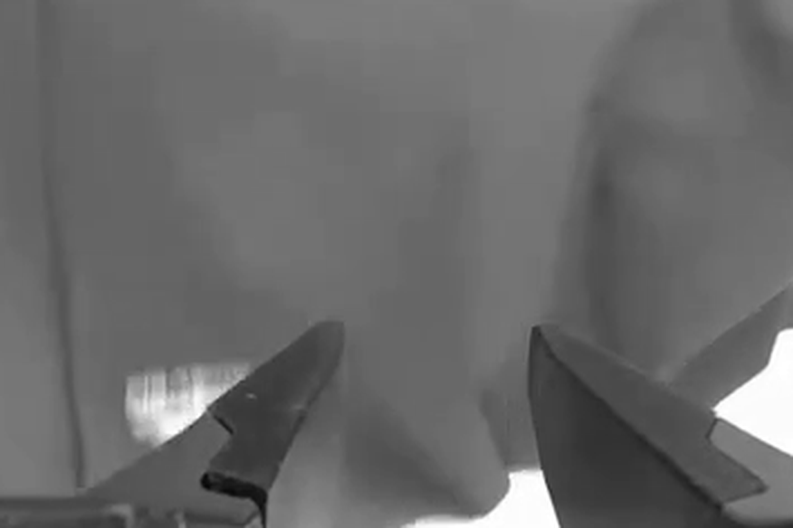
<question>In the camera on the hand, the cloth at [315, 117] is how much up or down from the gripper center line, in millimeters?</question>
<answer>15 mm up</answer>
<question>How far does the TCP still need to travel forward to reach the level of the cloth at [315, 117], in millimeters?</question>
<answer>102 mm</answer>
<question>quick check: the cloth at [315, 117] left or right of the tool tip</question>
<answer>left</answer>
